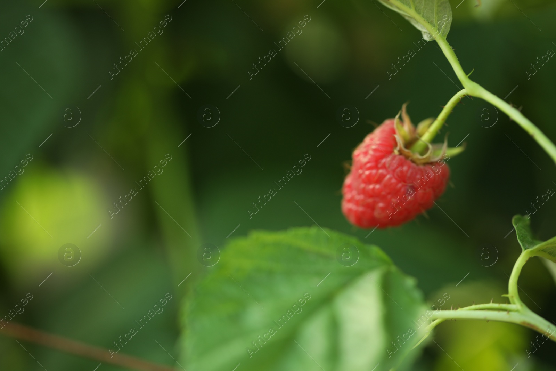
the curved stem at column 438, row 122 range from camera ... 4.4 in
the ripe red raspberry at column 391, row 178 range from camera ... 5.1 in
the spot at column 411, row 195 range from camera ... 4.9 in
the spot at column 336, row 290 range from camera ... 4.3 in
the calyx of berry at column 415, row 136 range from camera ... 5.0 in
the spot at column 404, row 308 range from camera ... 4.0 in
